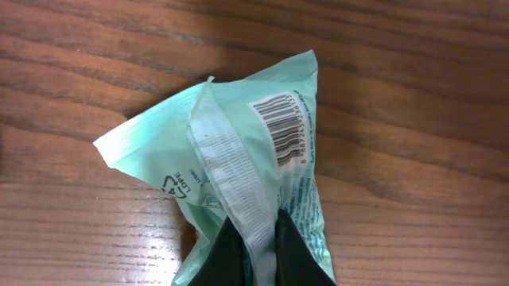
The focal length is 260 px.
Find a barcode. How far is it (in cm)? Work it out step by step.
Pixel: (278, 108)
Endpoints: (270, 96), (299, 156)
Span in the image = √((299 - 270)² + (156 - 96)²) = 67 px
Real span ≈ 2.6 cm
Depth = focal length × real span / span in the image = 260 × 2.6 / 67 = 10.1 cm
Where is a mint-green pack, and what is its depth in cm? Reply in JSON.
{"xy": [219, 146], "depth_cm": 8.5}
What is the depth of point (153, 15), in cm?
10.4
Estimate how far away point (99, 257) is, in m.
0.108
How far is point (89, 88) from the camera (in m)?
0.103
